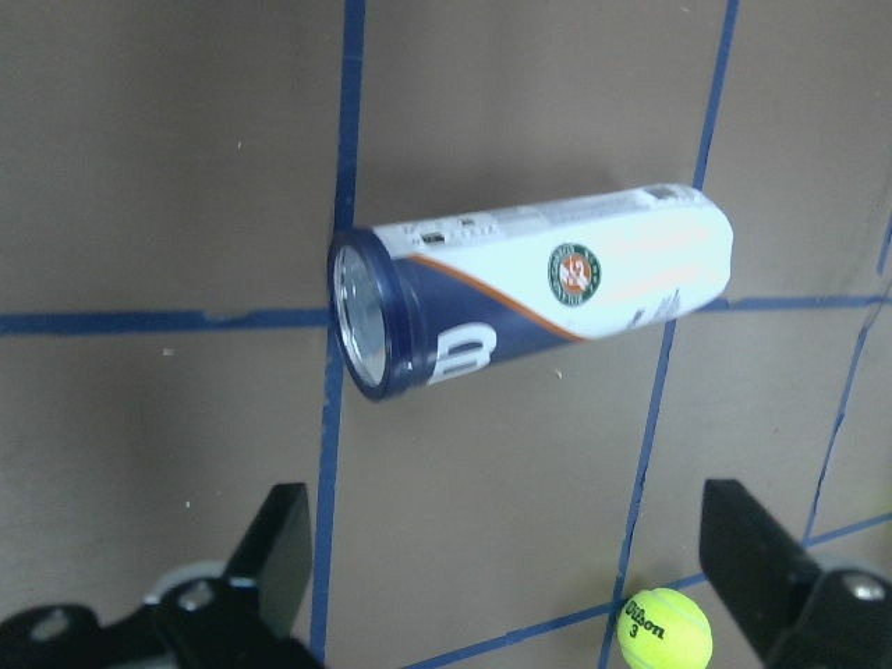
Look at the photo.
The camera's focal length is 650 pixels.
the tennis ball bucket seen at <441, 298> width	7 cm
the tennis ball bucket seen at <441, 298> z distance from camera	27 cm
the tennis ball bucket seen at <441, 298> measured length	21 cm
